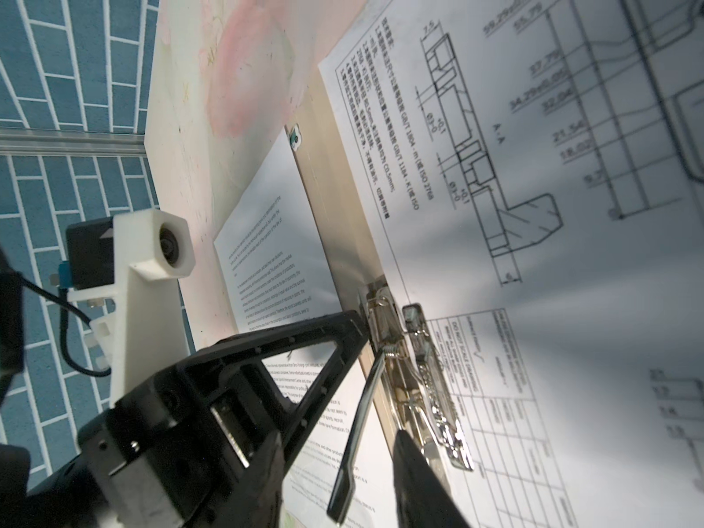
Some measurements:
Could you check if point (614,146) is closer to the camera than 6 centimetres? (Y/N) N.
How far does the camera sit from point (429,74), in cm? 11.6 centimetres.
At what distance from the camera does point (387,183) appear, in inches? 5.4 inches.
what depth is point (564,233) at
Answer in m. 0.094 metres.
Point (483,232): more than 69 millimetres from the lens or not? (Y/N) Y.
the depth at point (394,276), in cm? 14.4 centimetres.
